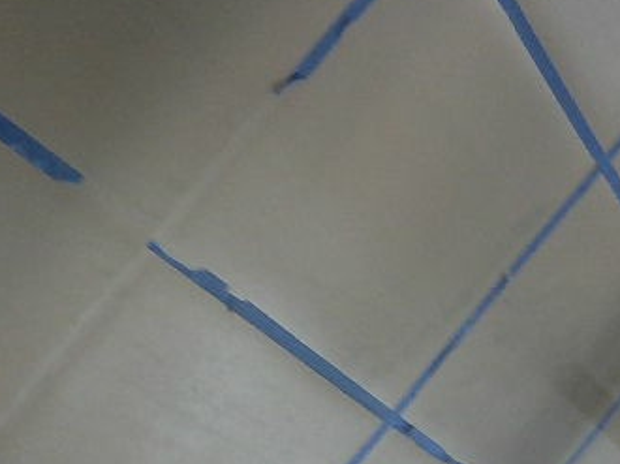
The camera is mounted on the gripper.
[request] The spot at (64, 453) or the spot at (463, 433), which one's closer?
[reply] the spot at (64, 453)
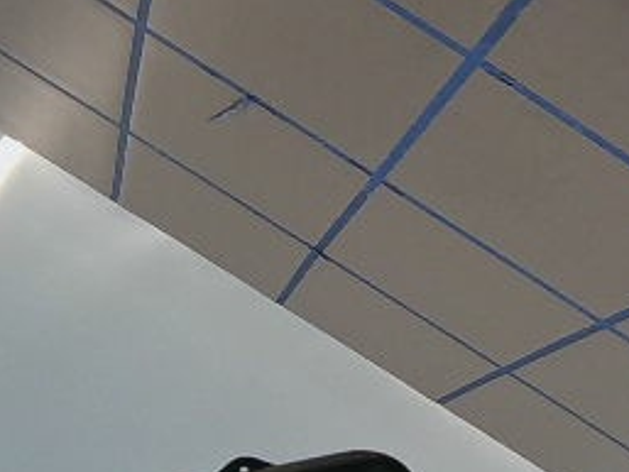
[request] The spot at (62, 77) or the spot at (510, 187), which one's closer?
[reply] the spot at (510, 187)
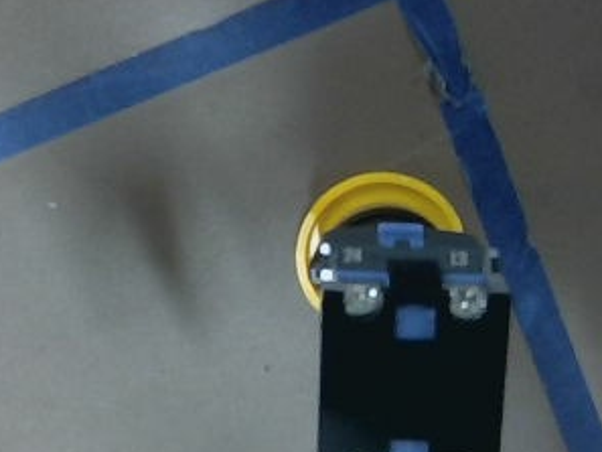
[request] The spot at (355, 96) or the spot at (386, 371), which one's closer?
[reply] the spot at (386, 371)
